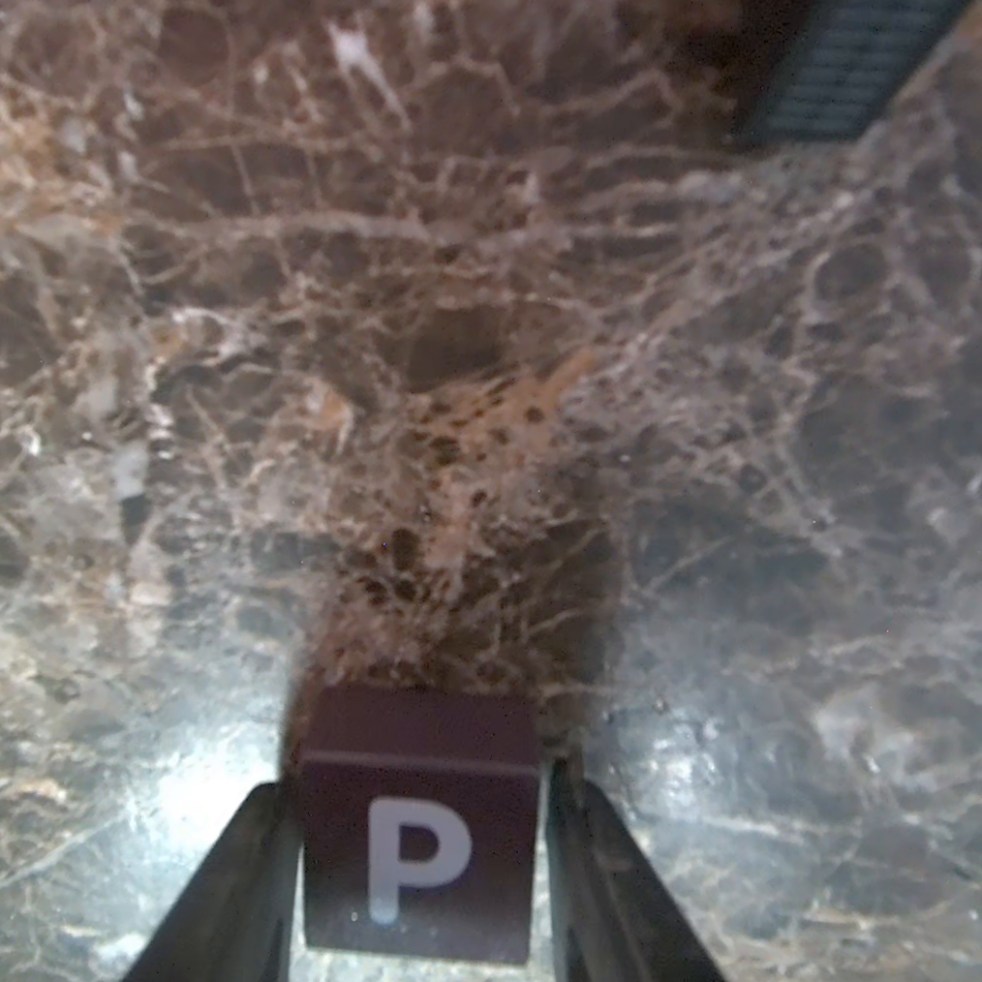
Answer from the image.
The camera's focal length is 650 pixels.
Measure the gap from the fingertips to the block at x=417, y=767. Around 21 mm, I'd say.
